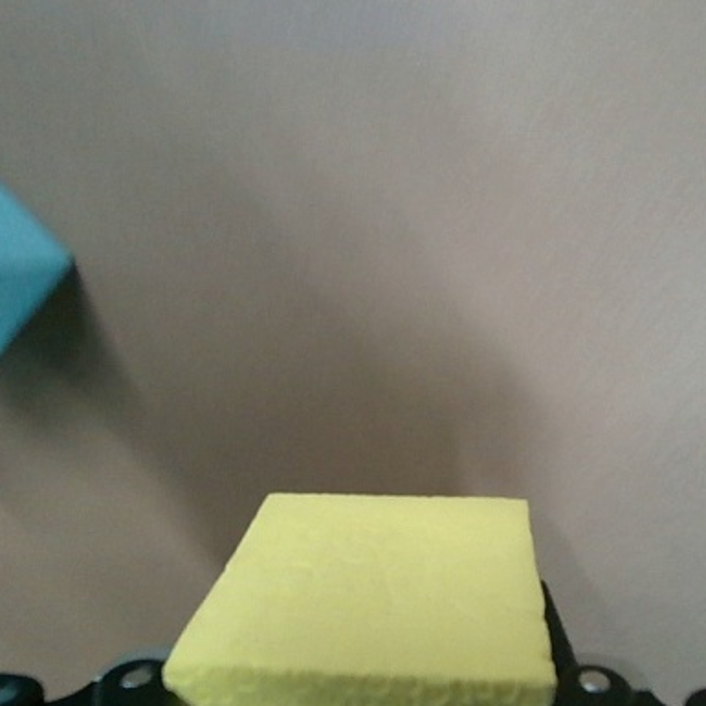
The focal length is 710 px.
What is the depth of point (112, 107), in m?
0.185
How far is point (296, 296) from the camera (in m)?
0.189
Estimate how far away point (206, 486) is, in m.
0.206
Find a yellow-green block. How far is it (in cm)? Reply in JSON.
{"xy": [364, 653], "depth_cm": 10.9}
